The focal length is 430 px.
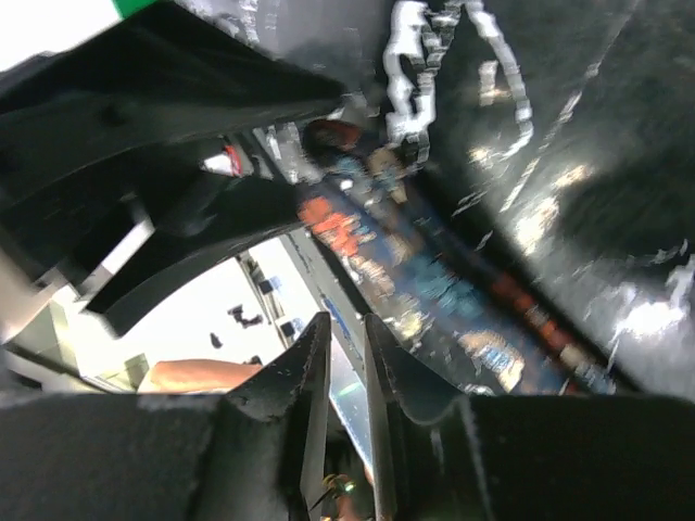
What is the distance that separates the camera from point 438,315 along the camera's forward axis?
15.2cm

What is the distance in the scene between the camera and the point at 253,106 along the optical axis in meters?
0.15

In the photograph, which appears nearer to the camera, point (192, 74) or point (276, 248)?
point (192, 74)

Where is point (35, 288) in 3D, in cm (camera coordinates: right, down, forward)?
(-12.4, 0.9, 16.4)

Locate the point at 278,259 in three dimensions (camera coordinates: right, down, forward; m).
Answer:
(-0.102, -0.007, 0.596)

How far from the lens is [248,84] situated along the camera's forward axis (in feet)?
0.52

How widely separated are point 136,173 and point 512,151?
0.15 m

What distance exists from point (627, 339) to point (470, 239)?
0.192ft

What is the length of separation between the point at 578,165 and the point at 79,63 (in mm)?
152

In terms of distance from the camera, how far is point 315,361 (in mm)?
98

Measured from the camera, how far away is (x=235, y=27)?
29.9cm

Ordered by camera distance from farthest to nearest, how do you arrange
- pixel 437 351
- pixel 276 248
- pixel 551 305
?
pixel 276 248
pixel 437 351
pixel 551 305

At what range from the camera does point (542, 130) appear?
100 millimetres

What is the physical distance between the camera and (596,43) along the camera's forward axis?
80 mm

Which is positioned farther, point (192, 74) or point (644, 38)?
point (192, 74)

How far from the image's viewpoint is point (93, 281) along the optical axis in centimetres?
18.8

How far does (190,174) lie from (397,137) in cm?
11.0

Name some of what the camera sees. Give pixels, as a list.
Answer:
- tie [436, 271]
